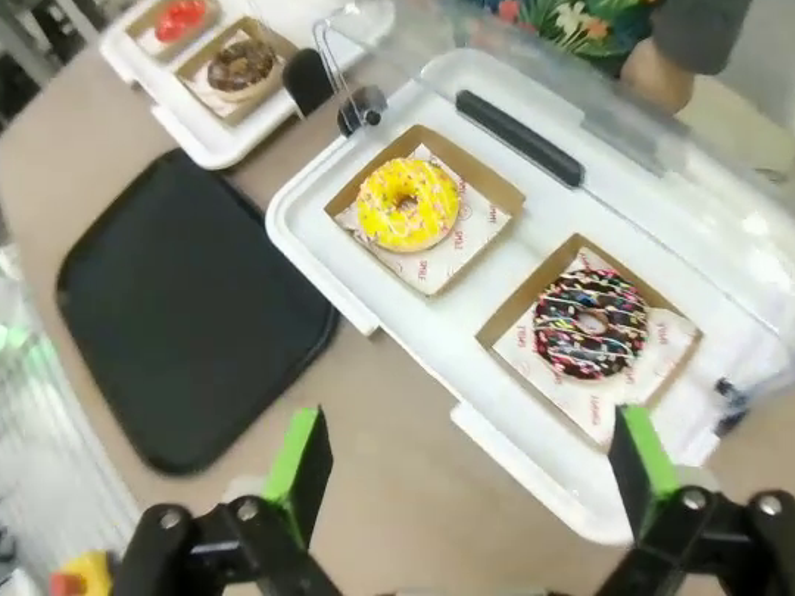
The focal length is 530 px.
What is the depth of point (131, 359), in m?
0.488
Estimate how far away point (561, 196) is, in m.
0.493
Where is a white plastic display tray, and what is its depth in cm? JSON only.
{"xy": [526, 434], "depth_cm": 40.6}
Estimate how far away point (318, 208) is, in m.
0.515
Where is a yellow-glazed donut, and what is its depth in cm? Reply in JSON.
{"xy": [408, 199], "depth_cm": 49.4}
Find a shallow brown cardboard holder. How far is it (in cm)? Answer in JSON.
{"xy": [480, 177], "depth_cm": 48.9}
